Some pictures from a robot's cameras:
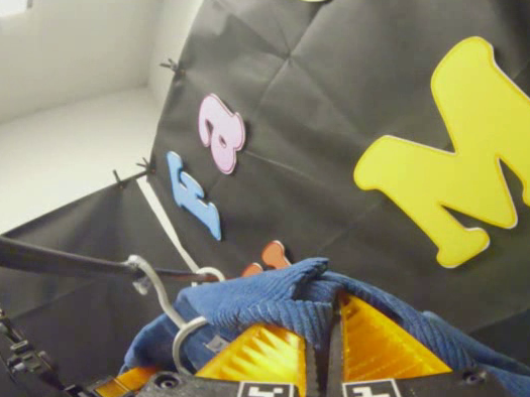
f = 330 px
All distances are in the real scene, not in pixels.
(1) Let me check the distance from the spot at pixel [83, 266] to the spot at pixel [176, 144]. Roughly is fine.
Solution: It's about 37 inches.
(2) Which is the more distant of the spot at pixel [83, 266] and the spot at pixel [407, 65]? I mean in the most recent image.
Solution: It's the spot at pixel [407, 65].
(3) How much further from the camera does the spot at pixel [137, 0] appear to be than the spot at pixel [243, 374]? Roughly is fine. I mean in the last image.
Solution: 61 inches.
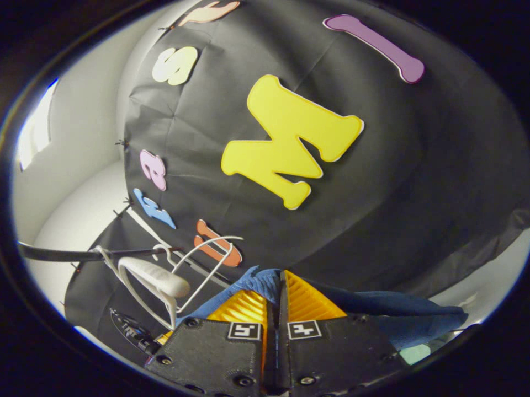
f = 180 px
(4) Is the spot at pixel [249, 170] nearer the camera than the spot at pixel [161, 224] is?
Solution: Yes
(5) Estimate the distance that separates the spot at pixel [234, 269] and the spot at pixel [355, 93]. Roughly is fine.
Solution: About 37 inches.
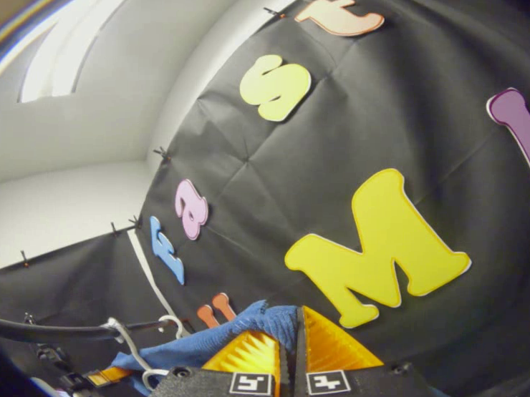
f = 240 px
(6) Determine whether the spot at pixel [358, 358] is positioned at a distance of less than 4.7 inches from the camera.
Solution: Yes
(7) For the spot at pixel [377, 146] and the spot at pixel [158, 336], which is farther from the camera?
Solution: The spot at pixel [158, 336], I'd say.
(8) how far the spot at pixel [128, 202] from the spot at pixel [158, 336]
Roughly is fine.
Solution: About 59 inches apart.
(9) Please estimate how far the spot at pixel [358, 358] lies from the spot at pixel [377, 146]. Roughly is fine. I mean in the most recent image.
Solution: I'd say 17 inches.
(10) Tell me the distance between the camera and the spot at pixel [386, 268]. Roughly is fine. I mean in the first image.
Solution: Depth: 23 inches.
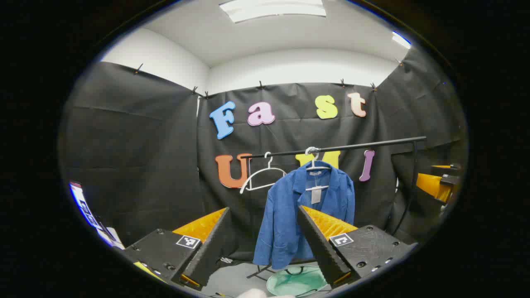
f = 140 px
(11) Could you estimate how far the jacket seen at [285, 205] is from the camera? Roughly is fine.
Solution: I'd estimate 18 inches.
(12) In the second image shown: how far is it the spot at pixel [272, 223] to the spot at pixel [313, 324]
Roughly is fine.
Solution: Best guess: 20 inches.
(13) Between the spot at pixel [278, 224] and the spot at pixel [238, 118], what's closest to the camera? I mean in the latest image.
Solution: That's the spot at pixel [278, 224].
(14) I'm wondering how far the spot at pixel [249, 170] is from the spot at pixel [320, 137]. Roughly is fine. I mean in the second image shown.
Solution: Around 9 inches, point to point.
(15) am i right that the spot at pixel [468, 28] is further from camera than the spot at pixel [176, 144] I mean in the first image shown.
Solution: No
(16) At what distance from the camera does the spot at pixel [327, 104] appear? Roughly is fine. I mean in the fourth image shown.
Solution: The camera is 35 inches from the spot at pixel [327, 104].
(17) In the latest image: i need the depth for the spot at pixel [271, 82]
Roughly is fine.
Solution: Estimated at 41 inches.
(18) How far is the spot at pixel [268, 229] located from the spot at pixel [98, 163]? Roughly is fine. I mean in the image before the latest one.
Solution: About 91 inches.
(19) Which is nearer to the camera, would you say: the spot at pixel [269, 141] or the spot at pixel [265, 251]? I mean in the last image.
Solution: The nearer one is the spot at pixel [265, 251].
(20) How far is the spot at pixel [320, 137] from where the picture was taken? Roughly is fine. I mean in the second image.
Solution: It's 15 inches away.
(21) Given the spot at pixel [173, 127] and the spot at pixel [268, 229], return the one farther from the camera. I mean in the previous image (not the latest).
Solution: That would be the spot at pixel [173, 127].
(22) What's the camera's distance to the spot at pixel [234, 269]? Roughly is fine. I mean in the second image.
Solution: Approximately 33 inches.
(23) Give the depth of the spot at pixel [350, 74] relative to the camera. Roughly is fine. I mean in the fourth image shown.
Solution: 42 inches or so.
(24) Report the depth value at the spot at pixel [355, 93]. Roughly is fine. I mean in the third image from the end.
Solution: 11 inches from the camera.
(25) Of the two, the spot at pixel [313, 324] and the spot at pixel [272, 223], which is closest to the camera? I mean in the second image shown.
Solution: The spot at pixel [313, 324] is nearer the lens.
